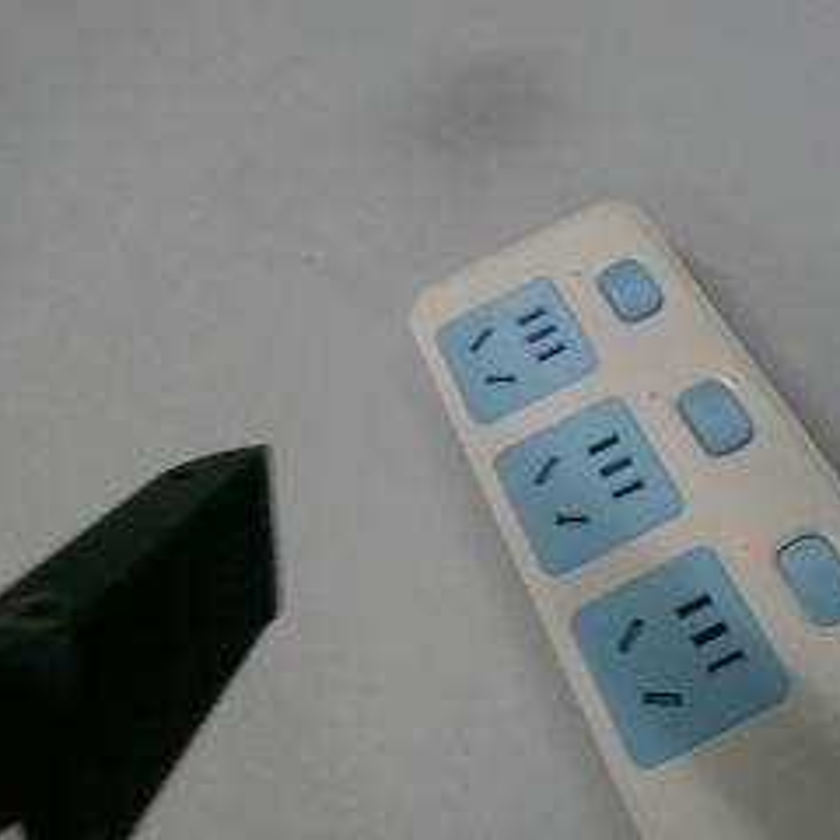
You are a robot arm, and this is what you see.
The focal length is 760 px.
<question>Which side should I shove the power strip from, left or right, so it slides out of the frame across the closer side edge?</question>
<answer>left</answer>
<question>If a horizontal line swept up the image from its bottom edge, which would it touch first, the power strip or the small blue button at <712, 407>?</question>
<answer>the power strip</answer>
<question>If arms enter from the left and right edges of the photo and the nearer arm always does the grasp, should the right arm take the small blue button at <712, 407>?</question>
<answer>yes</answer>
